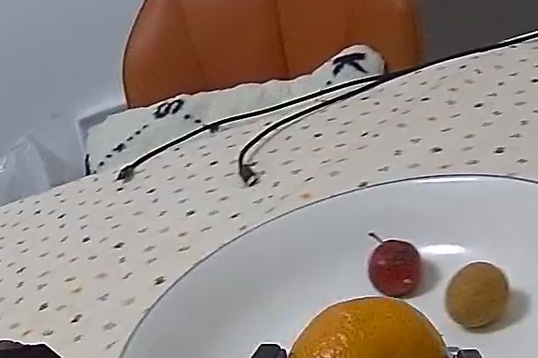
### Is the brown fruit at <477, 293> too wide to grasp if the fingers open to 12 mm? (Y/N)
Y

### To get to the red fruit at <396, 268>, must the brown fruit at <477, 293> move right or left in the picture?
left

